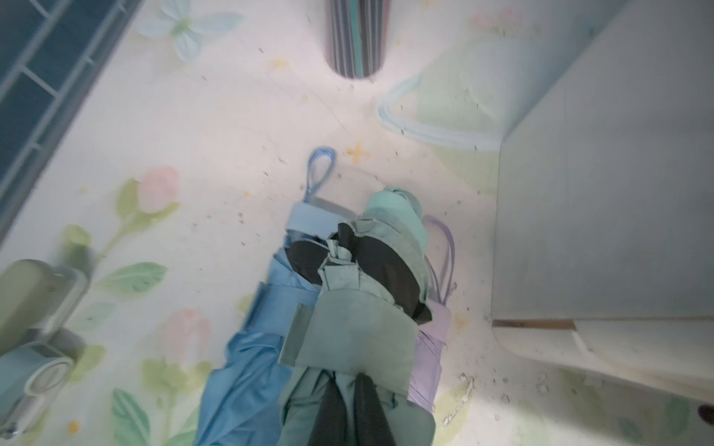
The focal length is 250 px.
viewer distance to the blue umbrella near (251,367) - 145 millimeters
Distance (the spot at pixel (491,202), the blue umbrella near (251,367)) - 234 millimeters
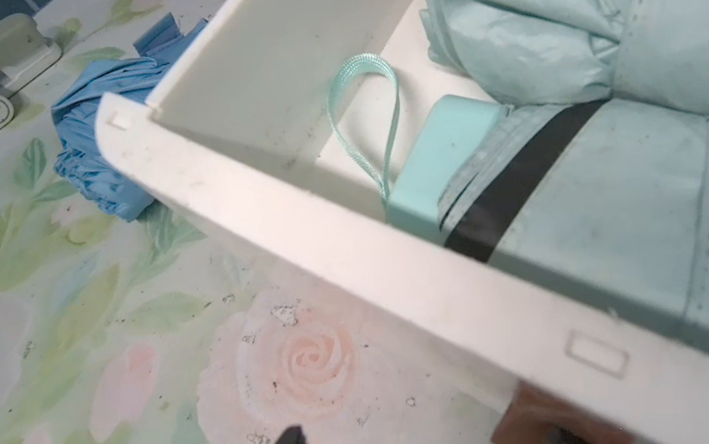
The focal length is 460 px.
viewer distance to the spot at pixel (12,286) - 321 millimeters
Distance (the spot at pixel (160,50), the spot at pixel (27,2)) - 354 millimeters
